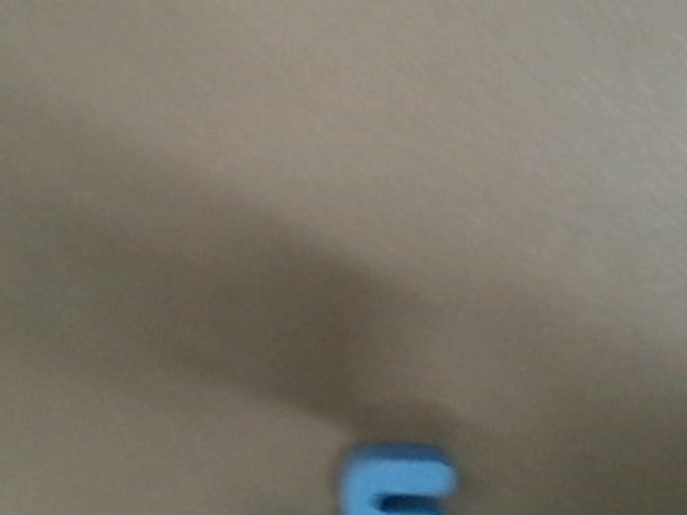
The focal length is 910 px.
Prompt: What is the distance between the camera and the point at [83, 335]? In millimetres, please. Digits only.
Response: 199

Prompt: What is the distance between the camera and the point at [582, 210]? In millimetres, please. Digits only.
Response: 195

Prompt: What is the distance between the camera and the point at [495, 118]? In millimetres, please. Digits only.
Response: 189

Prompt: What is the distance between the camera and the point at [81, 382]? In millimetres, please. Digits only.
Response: 202

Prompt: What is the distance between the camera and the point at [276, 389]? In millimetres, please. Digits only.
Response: 205

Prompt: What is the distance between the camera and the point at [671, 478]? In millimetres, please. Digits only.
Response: 215

